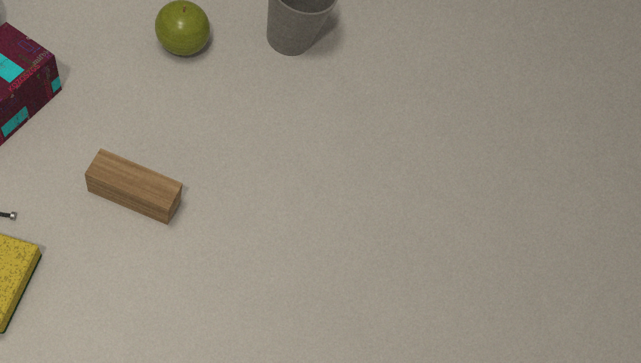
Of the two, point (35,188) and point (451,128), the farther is point (451,128).
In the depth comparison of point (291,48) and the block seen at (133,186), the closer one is the block seen at (133,186).
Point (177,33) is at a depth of 758 mm.
